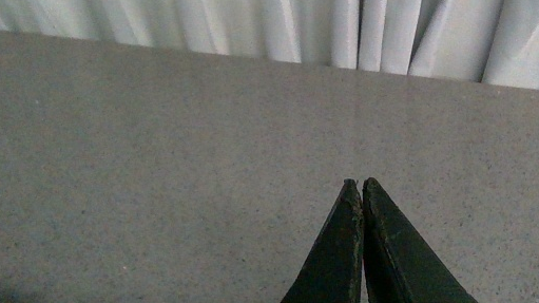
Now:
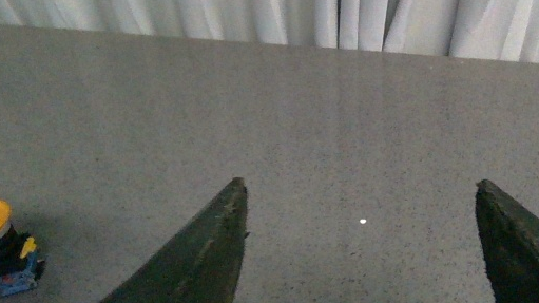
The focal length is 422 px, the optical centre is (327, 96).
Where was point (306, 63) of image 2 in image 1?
[322, 88]
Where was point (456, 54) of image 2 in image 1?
[491, 81]
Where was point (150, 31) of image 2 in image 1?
[148, 42]
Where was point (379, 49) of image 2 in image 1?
[404, 71]
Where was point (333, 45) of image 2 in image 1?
[353, 66]
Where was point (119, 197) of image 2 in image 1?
[108, 266]
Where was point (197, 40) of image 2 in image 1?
[200, 55]
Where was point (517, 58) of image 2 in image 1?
out of view
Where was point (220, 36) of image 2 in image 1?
[226, 50]
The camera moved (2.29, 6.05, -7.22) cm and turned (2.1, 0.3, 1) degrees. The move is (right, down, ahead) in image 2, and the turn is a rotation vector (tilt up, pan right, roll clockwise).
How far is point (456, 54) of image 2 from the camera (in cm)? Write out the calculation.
Match in image 1: (491, 81)
Lens distortion: small
Corrected for the turn = (491, 81) rotated by (-2.1, -0.3, -1) degrees = (488, 94)
Disparity in y = 94 − 54 = 40 px
Pixels from centre = 94 − 96 = -2 px
Depth = (focal length × move down − pixels from centre × move ahead) ÷ disparity = (422 × 6.05 − (-2) × (-7.22)) ÷ 40 = (2553.1 − 14.44) ÷ 40 = 2538.66 ÷ 40 = 63.5 cm
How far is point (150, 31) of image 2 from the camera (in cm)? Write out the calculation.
Match in image 1: (148, 42)
Lens distortion: small
Corrected for the turn = (148, 42) rotated by (-2.1, -0.3, -1) degrees = (145, 61)
Disparity in y = 61 − 31 = 30 px
Pixels from centre = 61 − 96 = -35 px
Depth = (focal length × move down − pixels from centre × move ahead) ÷ disparity = (422 × 6.05 − (-35) × (-7.22)) ÷ 30 = (2553.1 − 252.7) ÷ 30 = 2300.4 ÷ 30 = 76.7 cm
